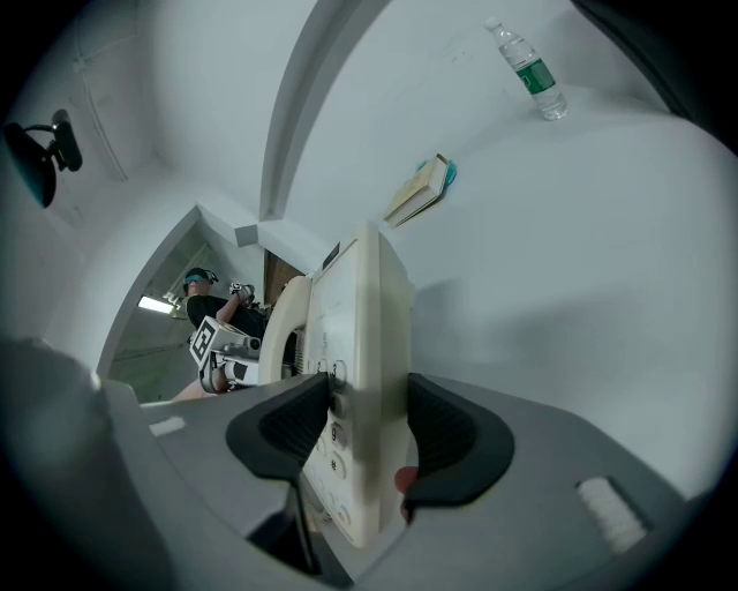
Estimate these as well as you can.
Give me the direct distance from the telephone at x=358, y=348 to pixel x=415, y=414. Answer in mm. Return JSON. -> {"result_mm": 49}
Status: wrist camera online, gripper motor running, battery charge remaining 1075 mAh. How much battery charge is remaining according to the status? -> 1075 mAh
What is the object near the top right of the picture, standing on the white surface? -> A clear plastic bottle
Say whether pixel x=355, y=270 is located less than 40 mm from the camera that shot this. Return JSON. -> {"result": false}
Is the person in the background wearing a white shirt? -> No, the person is wearing a black shirt.
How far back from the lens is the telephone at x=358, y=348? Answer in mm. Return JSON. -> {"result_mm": 85}
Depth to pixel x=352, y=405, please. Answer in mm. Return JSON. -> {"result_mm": 77}
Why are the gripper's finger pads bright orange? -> They're actually black.
